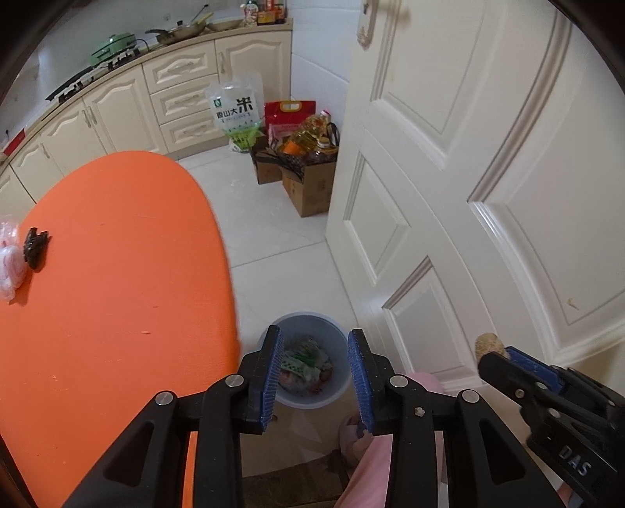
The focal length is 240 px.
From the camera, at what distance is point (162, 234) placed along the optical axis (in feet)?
0.722

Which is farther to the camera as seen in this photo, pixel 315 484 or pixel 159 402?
pixel 315 484

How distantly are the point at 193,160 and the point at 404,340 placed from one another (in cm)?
155.7

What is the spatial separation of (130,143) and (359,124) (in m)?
1.485

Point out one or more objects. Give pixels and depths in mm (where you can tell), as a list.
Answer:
- pink bag (9, 266)
- bin (340, 384)
- black scrap (35, 248)
- door (468, 156): 259 mm
- table (116, 296): 183 mm

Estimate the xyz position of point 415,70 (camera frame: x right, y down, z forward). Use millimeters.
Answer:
(161, -323, 281)

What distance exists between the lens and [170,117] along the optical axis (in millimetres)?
1116

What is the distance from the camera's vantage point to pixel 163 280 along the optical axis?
19.6cm

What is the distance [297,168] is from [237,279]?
514mm

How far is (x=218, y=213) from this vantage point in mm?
1178

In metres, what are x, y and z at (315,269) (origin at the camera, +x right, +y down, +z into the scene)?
(0.004, -0.014, 1.052)

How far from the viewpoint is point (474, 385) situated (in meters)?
0.338

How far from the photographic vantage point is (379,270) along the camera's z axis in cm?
65.1

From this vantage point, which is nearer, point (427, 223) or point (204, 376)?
point (204, 376)

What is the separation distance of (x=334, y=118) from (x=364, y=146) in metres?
0.493

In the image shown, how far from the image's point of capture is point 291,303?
3.203 feet

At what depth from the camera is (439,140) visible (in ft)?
0.991

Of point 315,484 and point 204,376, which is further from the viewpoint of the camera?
point 315,484
